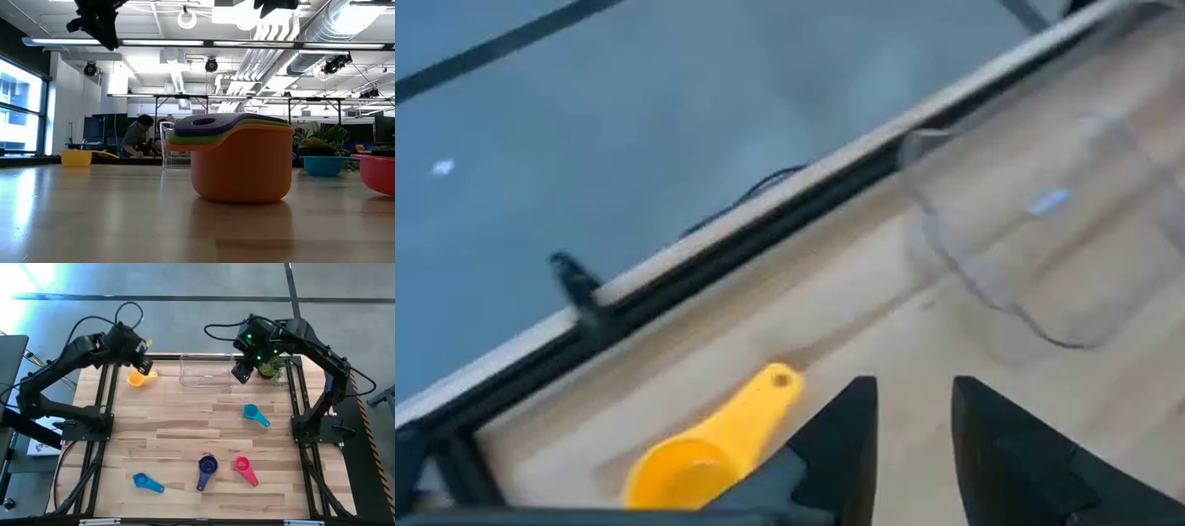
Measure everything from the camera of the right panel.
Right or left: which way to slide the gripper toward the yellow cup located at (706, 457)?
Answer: left
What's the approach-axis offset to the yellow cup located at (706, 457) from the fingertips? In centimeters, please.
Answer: 19.9cm
